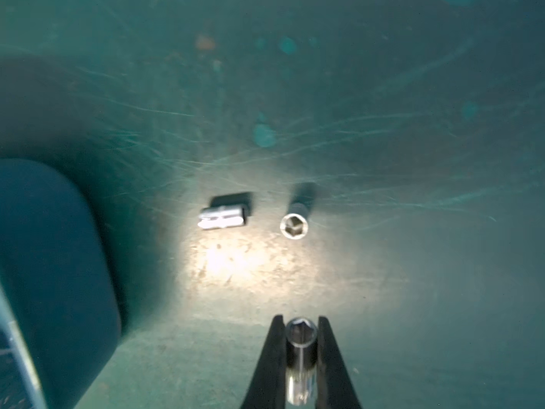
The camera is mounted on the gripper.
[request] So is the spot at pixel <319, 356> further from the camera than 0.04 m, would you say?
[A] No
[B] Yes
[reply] B
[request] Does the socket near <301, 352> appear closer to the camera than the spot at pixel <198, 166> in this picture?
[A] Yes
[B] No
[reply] A
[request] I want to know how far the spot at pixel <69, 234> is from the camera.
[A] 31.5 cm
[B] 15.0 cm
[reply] B
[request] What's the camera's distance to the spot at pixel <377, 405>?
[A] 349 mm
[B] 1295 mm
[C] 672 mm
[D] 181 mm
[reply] D
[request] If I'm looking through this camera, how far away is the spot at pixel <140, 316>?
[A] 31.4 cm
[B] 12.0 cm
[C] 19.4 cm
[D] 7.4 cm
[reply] C
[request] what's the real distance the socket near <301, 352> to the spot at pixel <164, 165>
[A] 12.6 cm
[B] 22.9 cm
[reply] A
